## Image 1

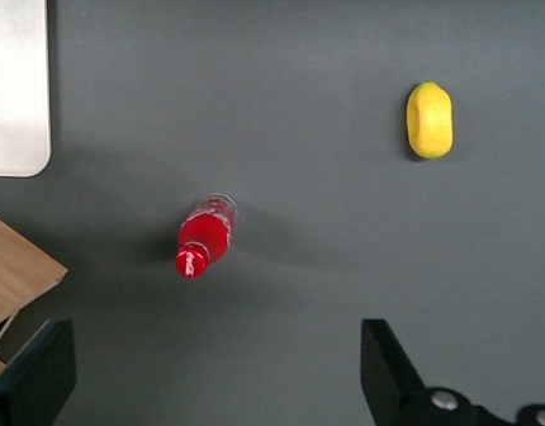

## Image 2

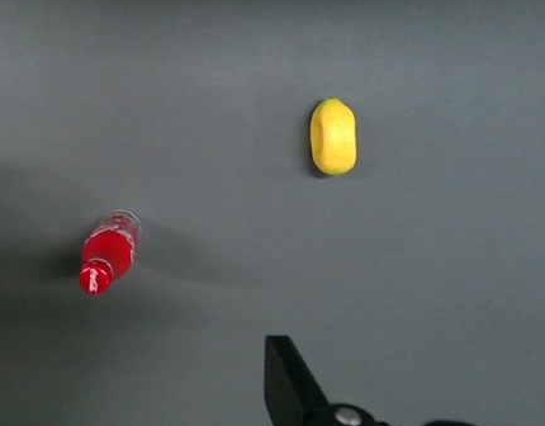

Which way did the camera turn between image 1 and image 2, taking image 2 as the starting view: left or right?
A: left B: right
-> A: left
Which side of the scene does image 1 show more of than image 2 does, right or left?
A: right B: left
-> B: left
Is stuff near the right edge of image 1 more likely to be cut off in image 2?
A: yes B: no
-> B: no
